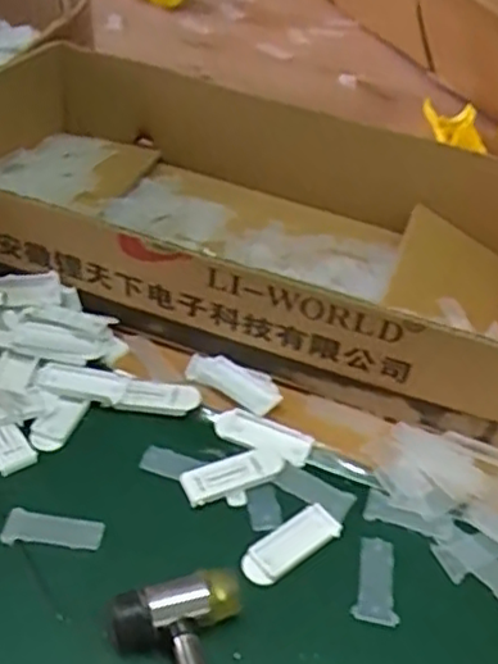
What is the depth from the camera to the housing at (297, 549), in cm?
40.8
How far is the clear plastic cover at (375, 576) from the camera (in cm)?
40.3
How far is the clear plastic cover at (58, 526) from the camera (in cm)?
39.6
